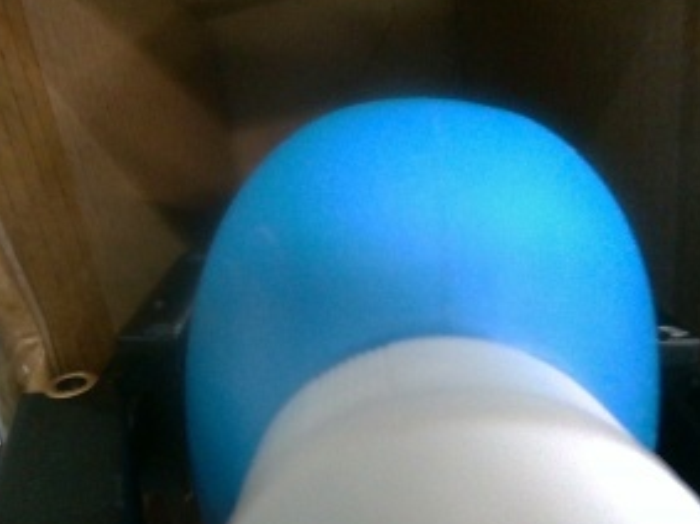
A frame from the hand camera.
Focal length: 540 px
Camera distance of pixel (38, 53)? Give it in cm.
The depth is 7.3 cm.

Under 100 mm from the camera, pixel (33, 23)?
Yes

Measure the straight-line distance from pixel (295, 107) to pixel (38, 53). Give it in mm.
It comes to 137 mm.

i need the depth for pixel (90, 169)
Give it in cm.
That's 8.5 cm.

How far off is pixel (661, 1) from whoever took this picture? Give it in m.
Close to 0.084 m.

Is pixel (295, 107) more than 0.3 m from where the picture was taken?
No

